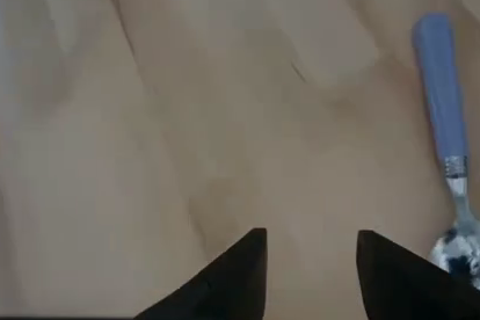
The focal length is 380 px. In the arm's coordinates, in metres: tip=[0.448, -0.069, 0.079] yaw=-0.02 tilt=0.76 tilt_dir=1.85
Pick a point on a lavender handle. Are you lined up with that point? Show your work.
Lavender handle: at (433, 30)
Where the gripper would land if lowered vertically: (350, 282)
Gap right in the picture ≈ 0.054 m
Gap up in the picture ≈ 0.128 m
Picture right, in the arm's axes = (cos(yaw), sin(yaw)) = (cos(-0.02), sin(-0.02)) = (1.000, -0.020)
Picture up, in the arm's axes = (-sin(yaw), cos(yaw)) = (0.020, 1.000)
Move = gap right × picture right + gap up × picture up = 0.054 × (1.000, -0.020) + 0.128 × (0.020, 1.000) = (0.057, 0.127) m
Target = tip + move = (0.448, -0.069) + (0.057, 0.127) = (0.505, 0.058) m
Distance to move = √(0.057² + 0.127²) = 0.139 m
Lined up (within 0.02 m)? 0.139 ≥ 0.02, so no
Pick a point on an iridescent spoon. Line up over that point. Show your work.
Iridescent spoon: at (468, 253)
Where the gripper would land if lowered vertically: (350, 282)
Gap right in the picture ≈ 0.053 m
Gap up in the picture ≈ 0.010 m
Picture right, in the arm's axes = (cos(yaw), sin(yaw)) = (cos(-0.02), sin(-0.02)) = (1.000, -0.020)
Picture up, in the arm's axes = (-sin(yaw), cos(yaw)) = (0.020, 1.000)
Move = gap right × picture right + gap up × picture up = 0.053 × (1.000, -0.020) + 0.010 × (0.020, 1.000) = (0.053, 0.009) m
Target = tip + move = (0.448, -0.069) + (0.053, 0.009) = (0.501, -0.060) m
Distance to move = √(0.053² + 0.009²) = 0.054 m
Lined up before moving (within 0.02 m)? 0.054 ≥ 0.02, so no
